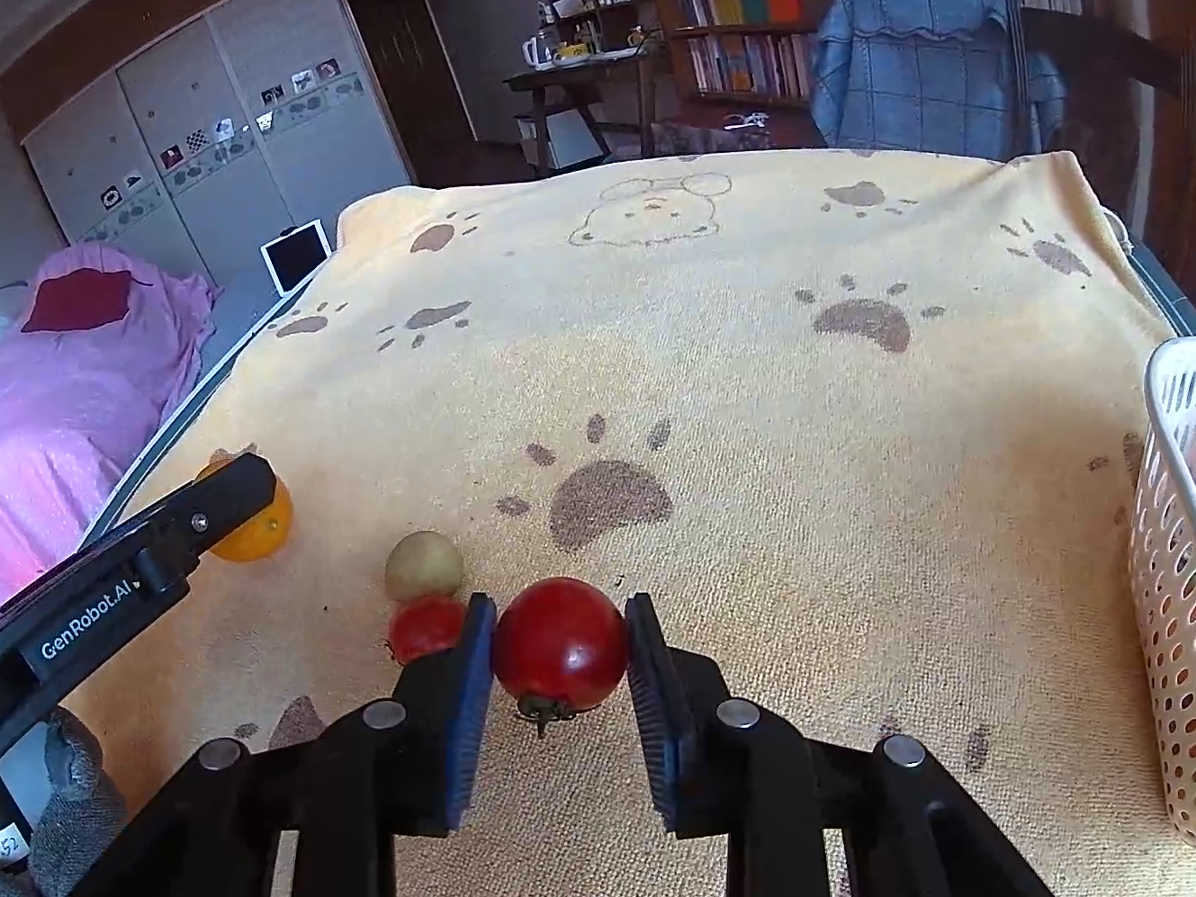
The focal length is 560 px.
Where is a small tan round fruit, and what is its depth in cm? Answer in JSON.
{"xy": [424, 563], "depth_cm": 17.7}
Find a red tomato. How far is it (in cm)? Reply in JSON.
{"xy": [559, 648], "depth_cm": 10.5}
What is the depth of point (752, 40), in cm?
130.1
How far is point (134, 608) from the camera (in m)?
0.092
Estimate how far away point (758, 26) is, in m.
1.231
